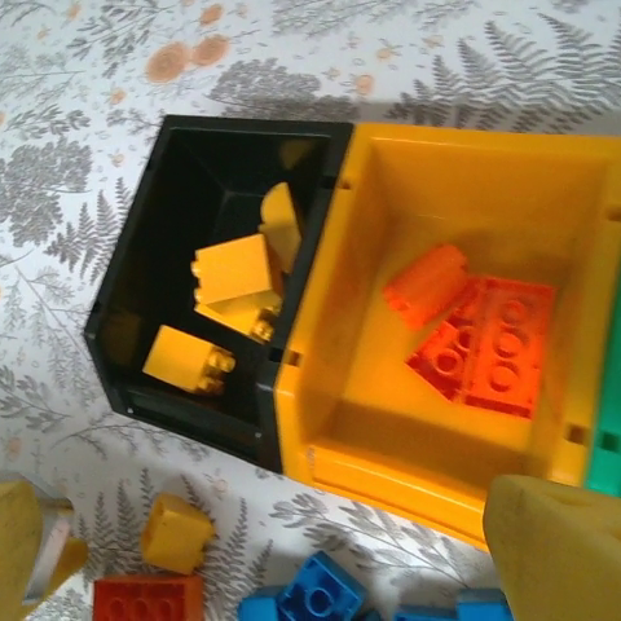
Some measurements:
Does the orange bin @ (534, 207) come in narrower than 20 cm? yes
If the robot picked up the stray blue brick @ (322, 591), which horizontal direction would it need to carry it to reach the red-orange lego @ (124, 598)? left
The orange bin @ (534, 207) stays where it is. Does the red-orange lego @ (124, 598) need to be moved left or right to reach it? right
